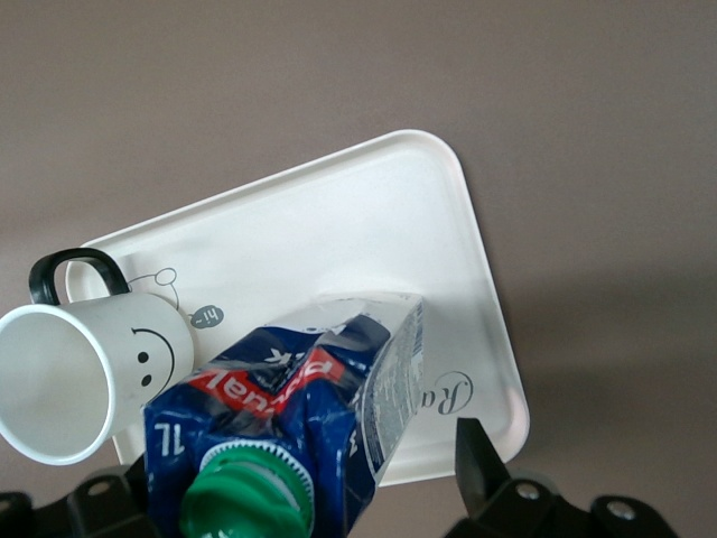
Q: Compute the depth of the spot at pixel x=394, y=81 in camera coordinates. Give it in millimetres. No need to be exact.
A: 277 mm
Q: Compute the depth of the spot at pixel x=114, y=238 in camera coordinates. Give it in millimetres. No need to be exact.
A: 323 mm
Q: Compute the depth of the spot at pixel x=685, y=90 in camera coordinates. Give it in millimetres. No need to be exact.
A: 244 mm
Q: Compute the depth of the spot at pixel x=394, y=137 in camera coordinates. Give it in millimetres. No need to be exact.
A: 272 mm
Q: Compute the depth of the spot at pixel x=35, y=165 in camera coordinates. Give it in millimetres. No need to be exact.
A: 342 mm
Q: Compute the depth of the spot at pixel x=174, y=521 in camera coordinates. Give it in millimetres. No need to be exact.
A: 106 mm
Q: Give the depth of the spot at pixel x=561, y=26 relative to the camera. Give it in millimetres. No need to be exact.
A: 254 mm
